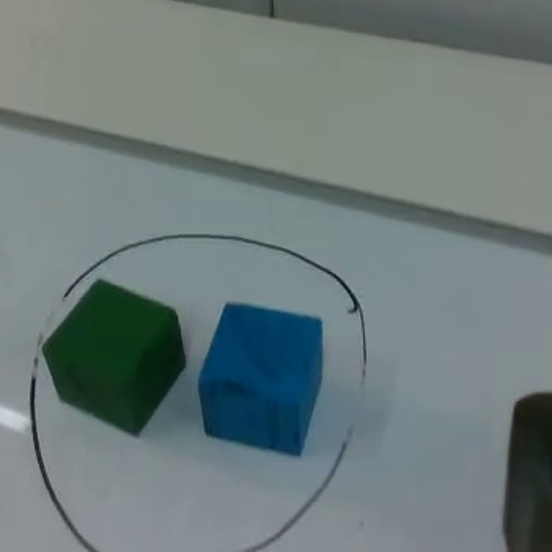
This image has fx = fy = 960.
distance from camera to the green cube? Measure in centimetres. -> 46.2 cm
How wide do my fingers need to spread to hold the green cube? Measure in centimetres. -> 6.9 cm
